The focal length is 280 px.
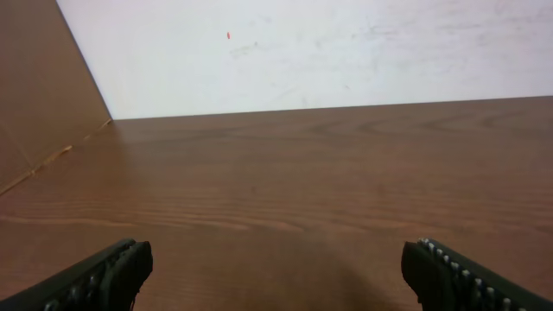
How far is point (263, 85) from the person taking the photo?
1.991 ft

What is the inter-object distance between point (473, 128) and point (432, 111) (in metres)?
0.09

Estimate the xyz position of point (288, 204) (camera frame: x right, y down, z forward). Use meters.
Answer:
(0.012, 0.063, 0.367)

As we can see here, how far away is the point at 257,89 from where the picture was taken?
61.4cm

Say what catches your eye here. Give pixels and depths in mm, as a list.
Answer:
- brown side wall (43, 104): 550 mm
- white wall (302, 52): 559 mm

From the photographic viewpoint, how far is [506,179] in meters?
0.36

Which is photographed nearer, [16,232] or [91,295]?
[91,295]

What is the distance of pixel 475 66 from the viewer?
0.52 m

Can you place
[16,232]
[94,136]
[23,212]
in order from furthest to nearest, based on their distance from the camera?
1. [94,136]
2. [23,212]
3. [16,232]

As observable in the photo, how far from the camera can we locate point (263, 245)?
0.32m

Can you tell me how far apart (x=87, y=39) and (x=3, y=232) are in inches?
16.90

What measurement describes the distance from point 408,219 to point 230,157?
0.967 ft

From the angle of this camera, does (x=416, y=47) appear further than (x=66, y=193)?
Yes

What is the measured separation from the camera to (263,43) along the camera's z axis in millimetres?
562

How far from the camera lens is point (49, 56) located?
22.09 inches

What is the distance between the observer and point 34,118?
0.53 m

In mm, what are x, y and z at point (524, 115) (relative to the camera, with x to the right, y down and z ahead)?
(431, -71, 486)

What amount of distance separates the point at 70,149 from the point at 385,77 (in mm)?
679
